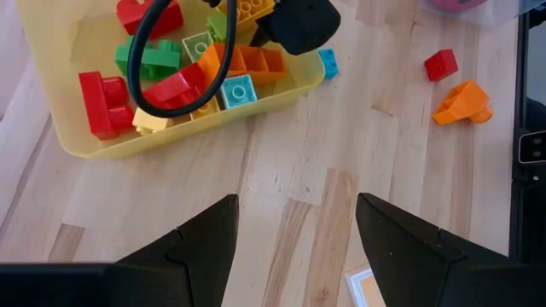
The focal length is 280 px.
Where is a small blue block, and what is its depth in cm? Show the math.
Position in the image: (237, 90)
Edges: (222, 95), (253, 86)
Span in pixels = sqrt((253 - 222)^2 + (95 - 86)^2) = 32 px
True span: about 3.5 cm
Distance from the camera = focal length * true span / span in pixels = 280 * 3.5 / 32 = 30.6 cm
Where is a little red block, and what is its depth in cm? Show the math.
Position in the image: (440, 65)
Edges: (436, 52), (445, 77)
Span in pixels = sqrt((445 - 436)^2 + (77 - 52)^2) = 27 px
True span: about 3.5 cm
Distance from the camera = focal length * true span / span in pixels = 280 * 3.5 / 27 = 36.3 cm
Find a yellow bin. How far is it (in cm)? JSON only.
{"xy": [77, 34], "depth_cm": 31.1}
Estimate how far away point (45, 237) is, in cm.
27.2
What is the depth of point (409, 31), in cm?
40.5
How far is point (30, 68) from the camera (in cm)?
29.6
